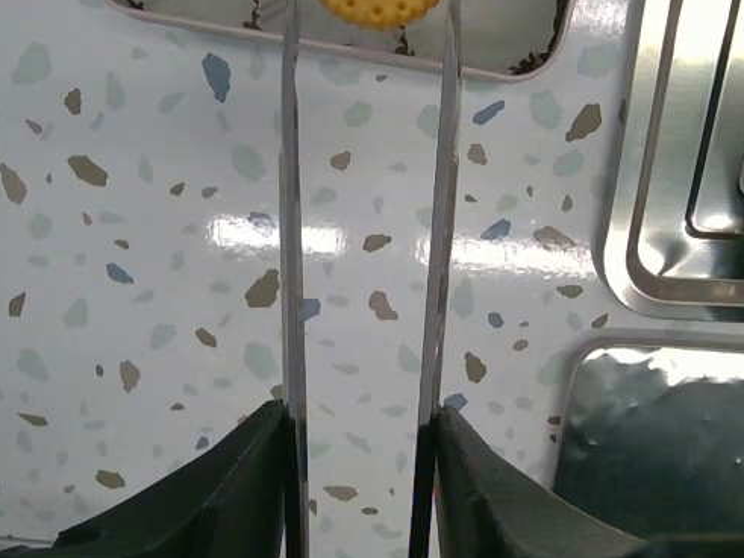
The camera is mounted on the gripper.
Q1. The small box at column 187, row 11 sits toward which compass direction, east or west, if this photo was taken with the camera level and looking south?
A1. East.

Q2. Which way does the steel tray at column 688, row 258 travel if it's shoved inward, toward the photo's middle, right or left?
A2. Left.

